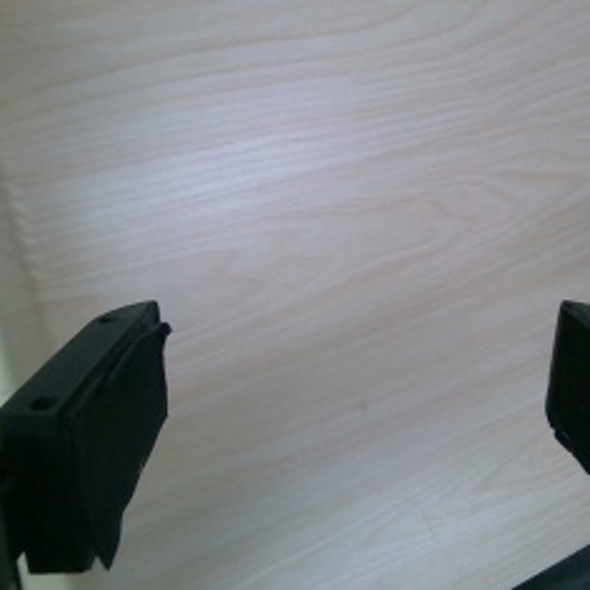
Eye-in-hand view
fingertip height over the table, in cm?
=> Approx. 19.2 cm.
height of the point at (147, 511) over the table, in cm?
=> Approx. 0.0 cm.
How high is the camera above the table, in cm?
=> Approx. 29.8 cm.
